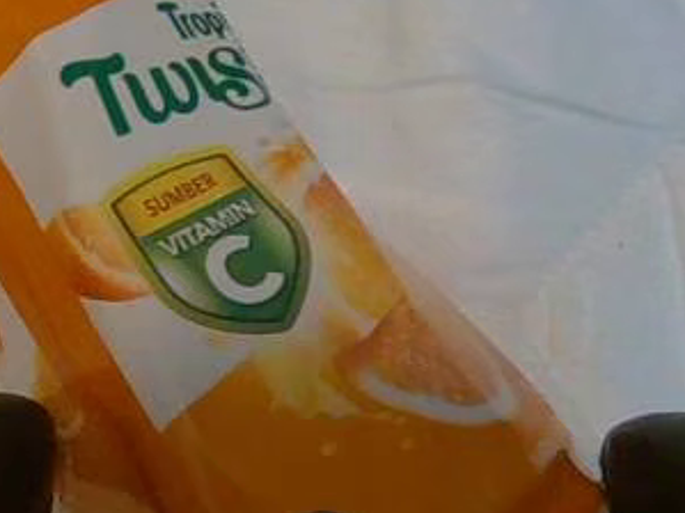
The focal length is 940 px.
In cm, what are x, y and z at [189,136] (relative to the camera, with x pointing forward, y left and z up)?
(11.0, 1.8, 1.4)

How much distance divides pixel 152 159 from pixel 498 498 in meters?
0.054

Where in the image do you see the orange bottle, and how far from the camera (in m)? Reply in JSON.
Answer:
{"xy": [200, 324], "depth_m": 0.100}

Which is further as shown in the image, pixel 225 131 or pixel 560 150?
pixel 560 150

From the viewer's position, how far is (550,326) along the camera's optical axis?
0.515ft

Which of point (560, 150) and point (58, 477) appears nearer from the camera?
point (58, 477)

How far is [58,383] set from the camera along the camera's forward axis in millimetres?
103

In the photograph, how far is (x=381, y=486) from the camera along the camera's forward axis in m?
0.095

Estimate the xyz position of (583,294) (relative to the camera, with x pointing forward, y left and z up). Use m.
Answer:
(0.159, -0.040, -0.007)

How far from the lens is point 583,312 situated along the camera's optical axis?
0.158 m

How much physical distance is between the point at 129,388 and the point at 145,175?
0.025 meters

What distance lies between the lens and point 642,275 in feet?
0.528

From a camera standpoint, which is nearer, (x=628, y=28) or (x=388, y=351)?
(x=388, y=351)

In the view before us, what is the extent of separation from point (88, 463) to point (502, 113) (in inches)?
3.99

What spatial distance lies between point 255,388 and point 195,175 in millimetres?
27

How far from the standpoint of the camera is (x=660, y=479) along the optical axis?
0.286 feet

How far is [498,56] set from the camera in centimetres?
17.3

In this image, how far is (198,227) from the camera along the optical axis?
105 mm
